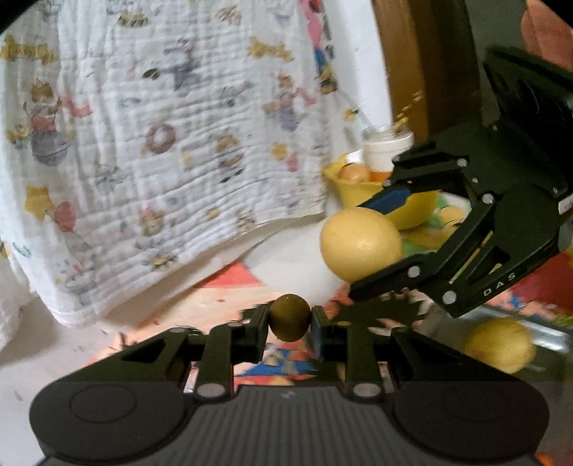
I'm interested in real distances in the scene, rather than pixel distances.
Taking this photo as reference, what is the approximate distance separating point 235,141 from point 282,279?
196 millimetres

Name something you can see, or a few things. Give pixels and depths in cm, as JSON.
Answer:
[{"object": "small olive-green fruit", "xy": [289, 316], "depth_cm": 15.5}, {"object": "yellow bowl", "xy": [362, 190], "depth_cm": 37.3}, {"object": "white jar", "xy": [385, 151], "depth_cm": 35.9}, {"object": "lemon", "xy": [360, 244], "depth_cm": 16.1}, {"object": "white printed blanket", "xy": [161, 143], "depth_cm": 24.5}, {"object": "cartoon-print mat", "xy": [229, 287], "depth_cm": 36.2}]

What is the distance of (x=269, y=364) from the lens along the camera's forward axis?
249mm

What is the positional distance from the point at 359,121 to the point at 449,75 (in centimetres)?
31.1

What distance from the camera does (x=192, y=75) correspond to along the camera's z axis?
9.47 inches

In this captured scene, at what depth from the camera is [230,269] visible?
0.377m

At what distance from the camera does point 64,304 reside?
169mm

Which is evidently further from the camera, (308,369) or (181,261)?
(181,261)

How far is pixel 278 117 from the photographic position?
331mm

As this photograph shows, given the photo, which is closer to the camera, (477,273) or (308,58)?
(477,273)

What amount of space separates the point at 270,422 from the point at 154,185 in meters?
0.268

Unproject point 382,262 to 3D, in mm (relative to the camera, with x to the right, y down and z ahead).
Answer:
(58, 9, 159)

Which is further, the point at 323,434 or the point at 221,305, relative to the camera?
the point at 221,305

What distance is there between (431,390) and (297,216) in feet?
1.214

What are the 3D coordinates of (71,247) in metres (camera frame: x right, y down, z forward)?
(-0.190, -0.001, 0.174)

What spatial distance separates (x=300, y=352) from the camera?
0.842ft

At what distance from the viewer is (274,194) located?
366 mm

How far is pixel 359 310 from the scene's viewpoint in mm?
289
